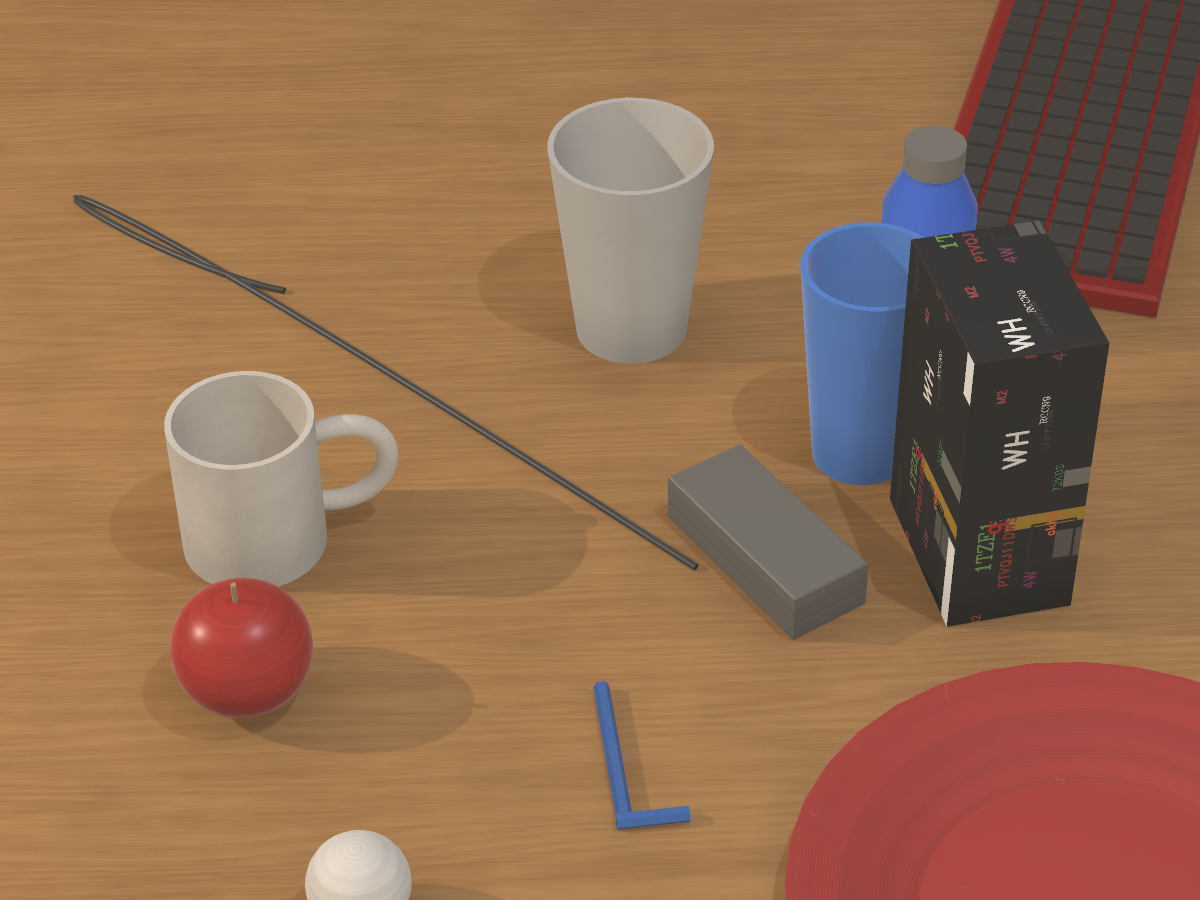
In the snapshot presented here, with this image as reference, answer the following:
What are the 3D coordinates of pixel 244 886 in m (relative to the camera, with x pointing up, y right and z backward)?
(-0.180, -0.147, -1.123)

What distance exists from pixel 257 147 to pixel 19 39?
187 millimetres

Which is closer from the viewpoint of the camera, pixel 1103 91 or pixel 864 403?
pixel 864 403

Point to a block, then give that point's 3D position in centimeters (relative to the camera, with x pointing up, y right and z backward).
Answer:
(767,541), at (-4.2, 7.6, -123.4)

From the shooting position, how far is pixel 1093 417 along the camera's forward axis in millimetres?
1161

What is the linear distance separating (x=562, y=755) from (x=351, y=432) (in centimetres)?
18.2

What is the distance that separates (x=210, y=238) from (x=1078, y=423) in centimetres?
51.4

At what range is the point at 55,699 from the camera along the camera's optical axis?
1203 millimetres

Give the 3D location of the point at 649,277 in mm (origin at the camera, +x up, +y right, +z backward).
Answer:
(84, 24, -1326)

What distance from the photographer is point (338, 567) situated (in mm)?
1263

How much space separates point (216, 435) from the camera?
126.8 cm

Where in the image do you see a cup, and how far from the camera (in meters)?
(855, 346), 1.234 meters

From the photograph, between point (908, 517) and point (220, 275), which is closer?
point (908, 517)

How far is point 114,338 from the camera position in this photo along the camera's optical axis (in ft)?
4.56

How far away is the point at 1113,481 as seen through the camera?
4.267 feet

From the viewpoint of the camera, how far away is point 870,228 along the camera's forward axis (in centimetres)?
126.4

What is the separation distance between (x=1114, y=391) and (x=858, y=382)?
0.17m

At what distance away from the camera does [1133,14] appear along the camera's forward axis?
5.163 feet

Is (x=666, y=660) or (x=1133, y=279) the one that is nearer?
(x=666, y=660)
